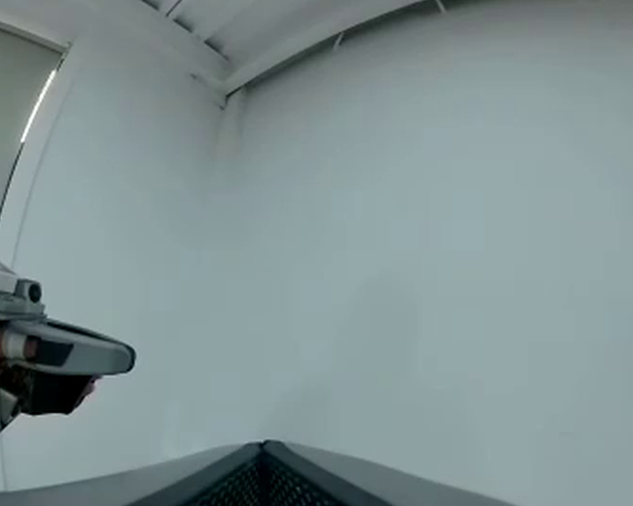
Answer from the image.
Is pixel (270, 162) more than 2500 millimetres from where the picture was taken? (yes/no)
no
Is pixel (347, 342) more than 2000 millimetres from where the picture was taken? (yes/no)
no
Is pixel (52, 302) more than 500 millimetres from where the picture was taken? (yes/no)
yes
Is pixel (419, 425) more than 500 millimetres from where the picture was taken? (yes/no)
yes
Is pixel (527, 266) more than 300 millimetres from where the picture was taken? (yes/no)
yes
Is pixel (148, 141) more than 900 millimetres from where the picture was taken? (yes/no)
yes
